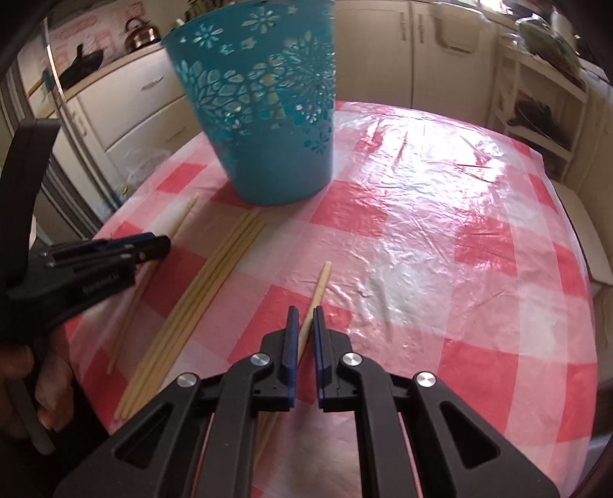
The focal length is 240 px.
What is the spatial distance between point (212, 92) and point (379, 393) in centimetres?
16.9

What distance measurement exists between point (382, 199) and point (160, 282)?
0.192 metres

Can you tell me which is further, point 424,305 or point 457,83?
point 457,83

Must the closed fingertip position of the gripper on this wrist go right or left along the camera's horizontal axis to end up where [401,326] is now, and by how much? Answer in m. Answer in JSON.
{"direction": "right", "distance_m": 0.052}

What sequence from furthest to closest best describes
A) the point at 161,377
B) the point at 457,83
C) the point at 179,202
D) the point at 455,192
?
1. the point at 457,83
2. the point at 179,202
3. the point at 455,192
4. the point at 161,377

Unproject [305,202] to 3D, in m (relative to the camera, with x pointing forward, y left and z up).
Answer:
(0.192, 0.001, 0.045)

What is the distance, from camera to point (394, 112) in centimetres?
28.9

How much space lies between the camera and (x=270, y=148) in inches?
5.82

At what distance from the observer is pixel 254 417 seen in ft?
0.192

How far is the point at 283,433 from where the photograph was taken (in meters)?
0.093

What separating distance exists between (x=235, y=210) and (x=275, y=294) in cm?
9.5

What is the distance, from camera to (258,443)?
9.0 cm

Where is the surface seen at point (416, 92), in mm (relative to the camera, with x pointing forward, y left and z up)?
(765, -484, 724)

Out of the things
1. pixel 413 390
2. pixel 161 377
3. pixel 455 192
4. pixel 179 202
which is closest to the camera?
pixel 413 390

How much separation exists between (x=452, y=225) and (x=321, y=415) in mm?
157

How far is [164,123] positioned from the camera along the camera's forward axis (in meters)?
0.908

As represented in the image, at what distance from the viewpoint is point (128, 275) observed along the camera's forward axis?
0.103m

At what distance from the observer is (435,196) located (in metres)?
0.176

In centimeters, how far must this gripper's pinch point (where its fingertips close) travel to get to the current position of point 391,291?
5.2

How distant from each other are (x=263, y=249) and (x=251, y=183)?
0.181 ft

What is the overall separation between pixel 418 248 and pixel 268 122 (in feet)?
0.425

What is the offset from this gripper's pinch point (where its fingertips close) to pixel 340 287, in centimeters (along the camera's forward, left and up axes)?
(1.2, -1.9, 1.8)

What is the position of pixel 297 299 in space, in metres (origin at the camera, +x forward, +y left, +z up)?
(0.140, 0.005, -0.026)

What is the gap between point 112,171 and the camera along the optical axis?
0.733 meters

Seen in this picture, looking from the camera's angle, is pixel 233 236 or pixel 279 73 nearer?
pixel 279 73

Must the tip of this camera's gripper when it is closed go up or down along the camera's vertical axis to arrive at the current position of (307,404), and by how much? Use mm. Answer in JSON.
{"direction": "down", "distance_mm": 38}
